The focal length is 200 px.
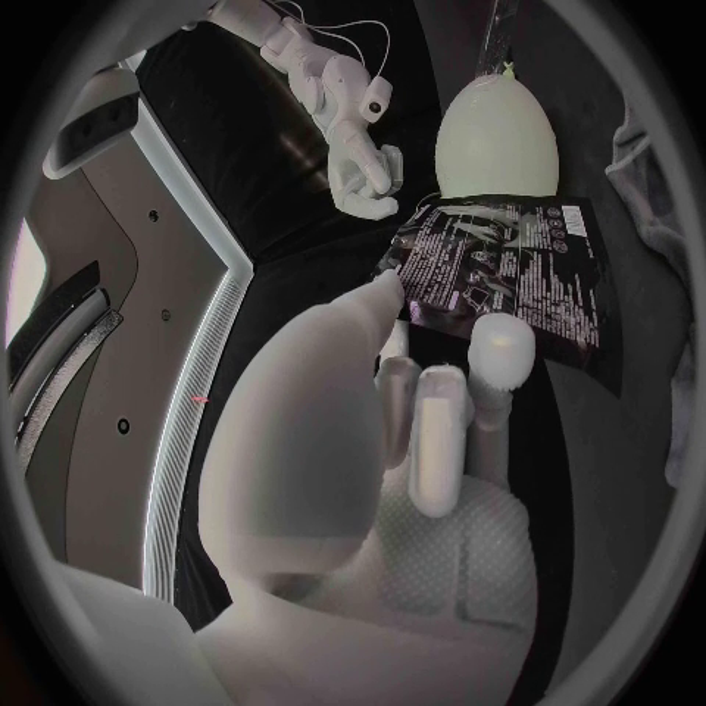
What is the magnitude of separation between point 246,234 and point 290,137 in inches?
32.07

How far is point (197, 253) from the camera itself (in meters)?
1.140

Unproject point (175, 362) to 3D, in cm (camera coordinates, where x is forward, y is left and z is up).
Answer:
(100.4, 119.0, -4.2)

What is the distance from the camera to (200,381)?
114.3cm

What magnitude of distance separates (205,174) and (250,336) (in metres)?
1.141

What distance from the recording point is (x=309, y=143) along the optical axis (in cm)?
92.9

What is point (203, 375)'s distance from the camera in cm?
116.8

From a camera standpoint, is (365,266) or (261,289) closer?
(365,266)

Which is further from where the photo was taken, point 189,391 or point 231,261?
point 231,261

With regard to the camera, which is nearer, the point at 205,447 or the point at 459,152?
the point at 459,152

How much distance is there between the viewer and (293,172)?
1.078 metres

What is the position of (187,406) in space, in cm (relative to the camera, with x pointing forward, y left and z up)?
(104.1, 112.6, -27.9)

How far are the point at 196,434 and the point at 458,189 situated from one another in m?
1.612

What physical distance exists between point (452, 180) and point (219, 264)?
1.709m

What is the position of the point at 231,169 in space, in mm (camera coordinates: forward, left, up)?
(1045, 901, 1070)

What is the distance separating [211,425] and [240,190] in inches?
53.56

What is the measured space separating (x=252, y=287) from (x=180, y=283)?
0.602m

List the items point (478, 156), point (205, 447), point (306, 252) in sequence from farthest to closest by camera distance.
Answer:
point (306, 252), point (205, 447), point (478, 156)

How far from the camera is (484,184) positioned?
15.3 cm

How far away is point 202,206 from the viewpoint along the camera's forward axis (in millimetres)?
1129

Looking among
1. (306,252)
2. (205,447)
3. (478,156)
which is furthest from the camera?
(306,252)

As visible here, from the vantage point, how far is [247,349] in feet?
3.860

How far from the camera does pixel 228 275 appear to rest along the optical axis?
1.396 m
